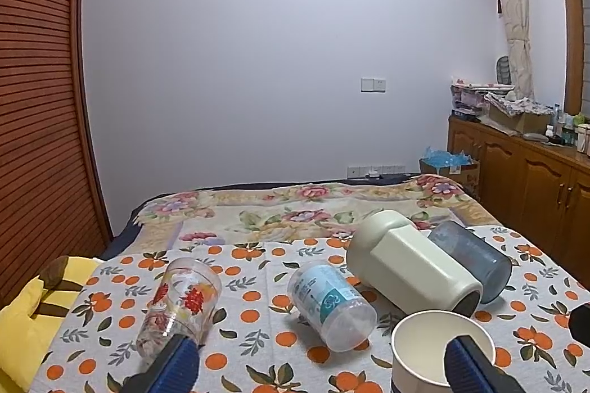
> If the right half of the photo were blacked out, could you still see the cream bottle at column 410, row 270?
no
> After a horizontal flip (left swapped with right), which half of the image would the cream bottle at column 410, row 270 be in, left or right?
left
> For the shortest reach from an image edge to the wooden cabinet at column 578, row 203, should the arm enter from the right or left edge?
right
